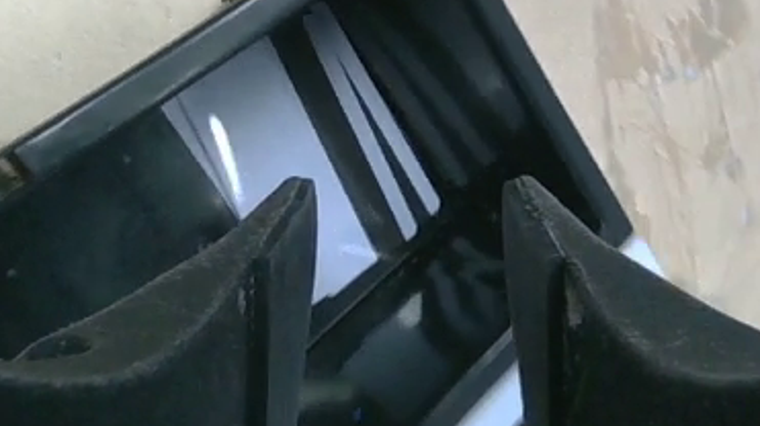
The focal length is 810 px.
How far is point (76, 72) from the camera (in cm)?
23.6
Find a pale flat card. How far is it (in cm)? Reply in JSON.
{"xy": [261, 140], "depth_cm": 25.8}
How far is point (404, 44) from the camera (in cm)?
25.1
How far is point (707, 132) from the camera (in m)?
0.370
